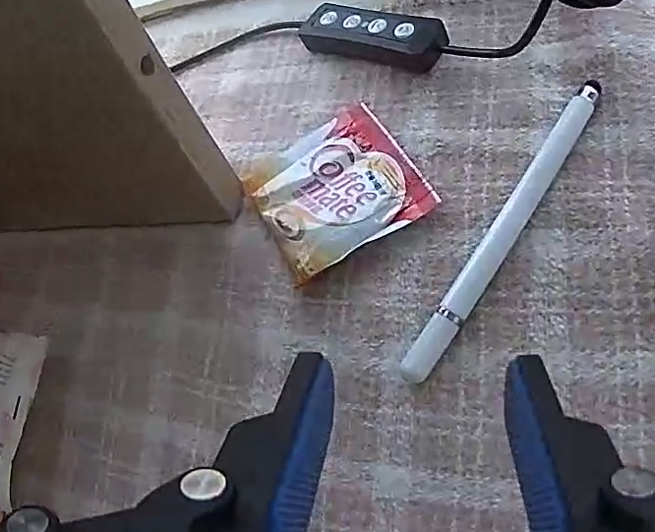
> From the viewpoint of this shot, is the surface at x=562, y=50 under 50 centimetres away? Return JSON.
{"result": true}
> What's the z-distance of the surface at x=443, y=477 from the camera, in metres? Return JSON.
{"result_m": 0.17}
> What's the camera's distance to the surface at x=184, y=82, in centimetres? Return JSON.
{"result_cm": 29}
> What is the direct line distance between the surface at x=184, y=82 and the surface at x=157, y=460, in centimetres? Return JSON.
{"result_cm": 18}
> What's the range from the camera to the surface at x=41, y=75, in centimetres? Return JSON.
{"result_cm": 19}
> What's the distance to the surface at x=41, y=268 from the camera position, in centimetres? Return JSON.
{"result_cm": 29}
